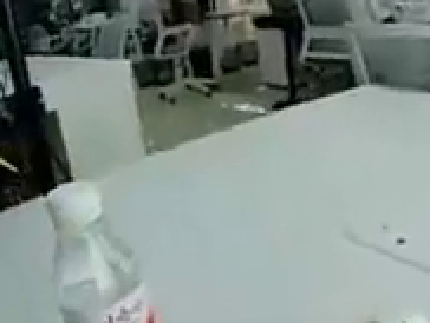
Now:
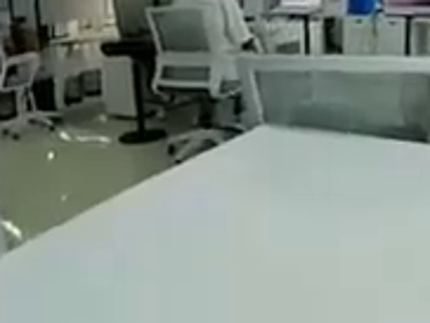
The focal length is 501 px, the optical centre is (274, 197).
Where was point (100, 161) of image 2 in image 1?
hidden
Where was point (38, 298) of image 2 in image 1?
[151, 186]
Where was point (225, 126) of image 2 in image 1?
hidden
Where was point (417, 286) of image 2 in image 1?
[422, 194]
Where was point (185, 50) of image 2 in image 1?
[330, 24]
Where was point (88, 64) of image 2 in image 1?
[246, 36]
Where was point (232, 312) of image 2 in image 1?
[279, 198]
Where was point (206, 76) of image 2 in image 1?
[349, 50]
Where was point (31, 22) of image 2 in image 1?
out of view
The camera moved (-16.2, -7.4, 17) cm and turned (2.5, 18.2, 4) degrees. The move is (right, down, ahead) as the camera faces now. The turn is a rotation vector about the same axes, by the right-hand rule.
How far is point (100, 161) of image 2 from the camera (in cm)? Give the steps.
Match in image 1: hidden, so can't triangulate
Estimated depth ≈ 323.3 cm
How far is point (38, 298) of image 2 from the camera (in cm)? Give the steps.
Match in image 1: (151, 186)
Lens distortion: too large to triangulate
Estimated depth ≈ 49.0 cm
